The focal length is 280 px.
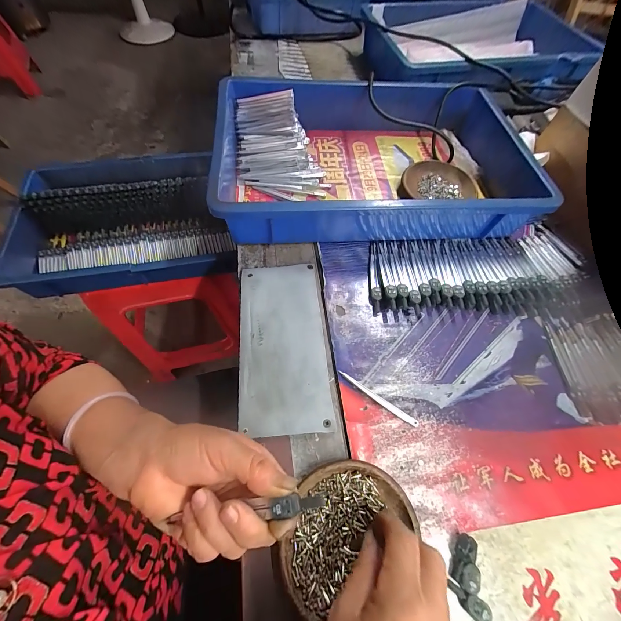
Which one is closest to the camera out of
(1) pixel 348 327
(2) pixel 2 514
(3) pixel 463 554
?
(2) pixel 2 514

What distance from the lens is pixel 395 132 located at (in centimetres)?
51.3

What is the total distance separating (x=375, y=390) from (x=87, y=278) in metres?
0.493

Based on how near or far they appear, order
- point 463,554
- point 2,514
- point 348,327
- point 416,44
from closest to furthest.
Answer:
point 2,514
point 463,554
point 348,327
point 416,44

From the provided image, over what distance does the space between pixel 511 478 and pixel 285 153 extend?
49.0 cm

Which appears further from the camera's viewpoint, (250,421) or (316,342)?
(316,342)

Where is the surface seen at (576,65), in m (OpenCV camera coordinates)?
(0.524, -0.484, 0.556)

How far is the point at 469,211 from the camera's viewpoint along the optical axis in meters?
0.353

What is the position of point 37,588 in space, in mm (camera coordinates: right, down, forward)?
(-171, 174, 176)

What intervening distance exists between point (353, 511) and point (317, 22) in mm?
913

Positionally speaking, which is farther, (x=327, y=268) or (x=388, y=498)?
(x=327, y=268)

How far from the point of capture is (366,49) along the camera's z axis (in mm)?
654

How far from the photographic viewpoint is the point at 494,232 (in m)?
0.409

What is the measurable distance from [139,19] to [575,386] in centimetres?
243.2

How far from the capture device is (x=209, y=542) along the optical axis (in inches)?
7.06

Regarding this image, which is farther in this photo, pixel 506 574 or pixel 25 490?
pixel 506 574

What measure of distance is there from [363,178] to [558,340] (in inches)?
13.77

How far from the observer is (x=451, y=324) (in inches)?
13.77

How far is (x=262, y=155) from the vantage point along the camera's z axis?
428 millimetres

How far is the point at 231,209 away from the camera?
1.016ft

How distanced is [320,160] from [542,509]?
525 mm

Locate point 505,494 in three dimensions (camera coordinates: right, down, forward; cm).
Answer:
(18.4, 17.4, 26.6)

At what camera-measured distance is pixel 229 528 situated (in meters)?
0.177
